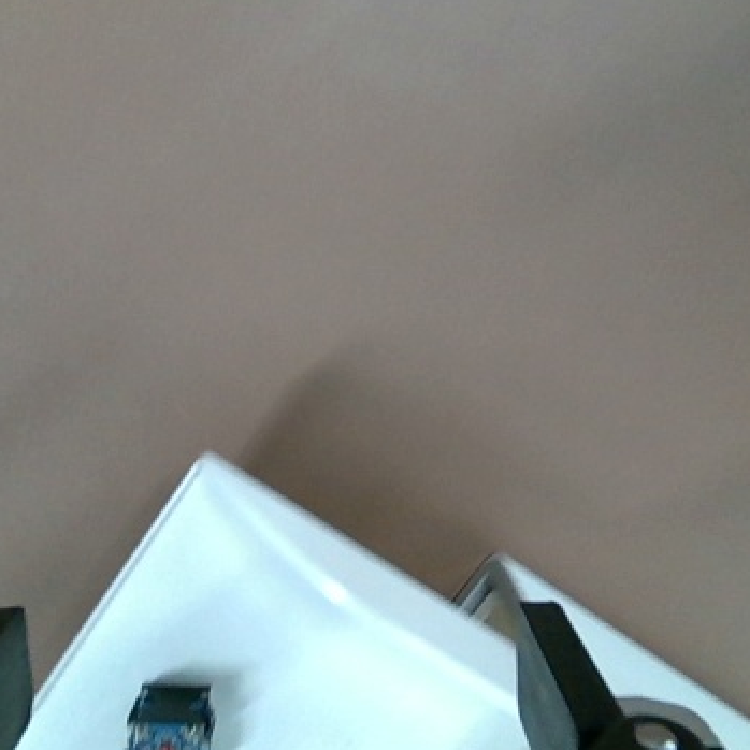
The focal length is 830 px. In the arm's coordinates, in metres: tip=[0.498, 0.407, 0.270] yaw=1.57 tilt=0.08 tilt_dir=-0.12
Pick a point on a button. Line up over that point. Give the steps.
Button: pixel (170, 744)
Where the gripper would land: (306, 327)
Offset right in the picture ~ -0.059 m
Offset up in the picture ~ -0.161 m
Picture right, in the arm's axes = (cos(yaw), sin(yaw)) = (cos(1.57), sin(1.57)) = (0.001, 1.000)
Picture up, in the arm's axes = (-sin(yaw), cos(yaw)) = (-1.000, 0.001)
Move = offset right * picture right + offset up * picture up = -0.059 * (0.001, 1.000) + (-0.161) * (-1.000, 0.001) = (0.161, -0.059) m
New position = tip + move = (0.498, 0.407) + (0.161, -0.059) = (0.659, 0.348) m
Distance to move = sqrt(0.161**2 + (-0.059)**2) = 0.171 m
Lined up before moving (within 0.02 m)? 0.171 >= 0.02, so no
